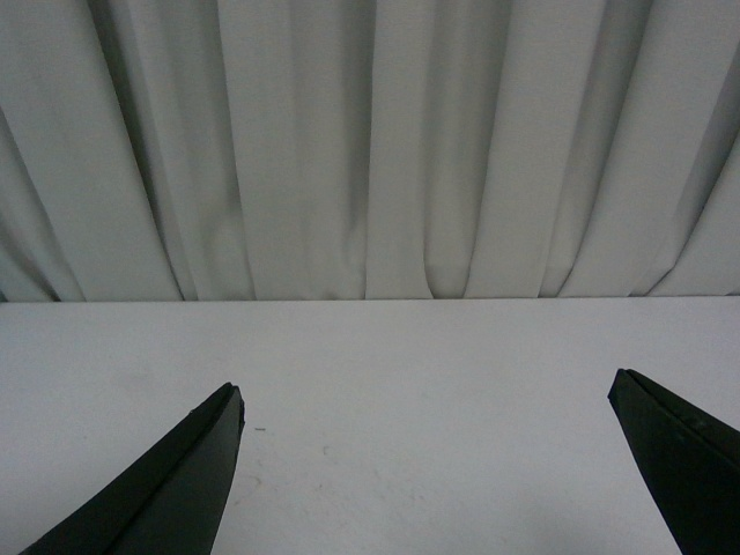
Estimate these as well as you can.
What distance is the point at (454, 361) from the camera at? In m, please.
Its depth is about 0.508 m.
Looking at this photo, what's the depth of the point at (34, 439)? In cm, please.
Depth: 42.0 cm.
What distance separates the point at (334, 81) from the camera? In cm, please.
The camera is 43.6 cm from the point at (334, 81).
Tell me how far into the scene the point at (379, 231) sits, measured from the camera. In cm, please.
The camera is 52.7 cm from the point at (379, 231).
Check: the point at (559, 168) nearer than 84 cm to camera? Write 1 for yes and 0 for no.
1
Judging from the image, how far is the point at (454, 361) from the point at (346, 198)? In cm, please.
~21.6 cm
